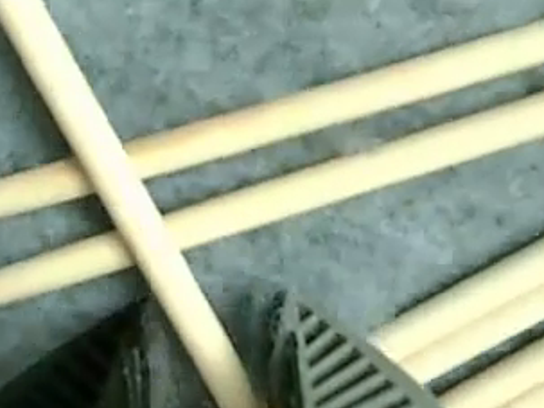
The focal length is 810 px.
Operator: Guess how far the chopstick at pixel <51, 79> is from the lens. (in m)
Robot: 0.101 m or so.
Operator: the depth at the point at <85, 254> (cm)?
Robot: It's roughly 11.4 cm from the lens.
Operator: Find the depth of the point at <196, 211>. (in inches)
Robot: Roughly 4.5 in from the viewpoint.
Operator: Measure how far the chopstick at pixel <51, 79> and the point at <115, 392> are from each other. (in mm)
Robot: 43 mm or so.
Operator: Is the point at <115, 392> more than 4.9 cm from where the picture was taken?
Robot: Yes.
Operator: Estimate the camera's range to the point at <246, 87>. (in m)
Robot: Roughly 0.108 m.
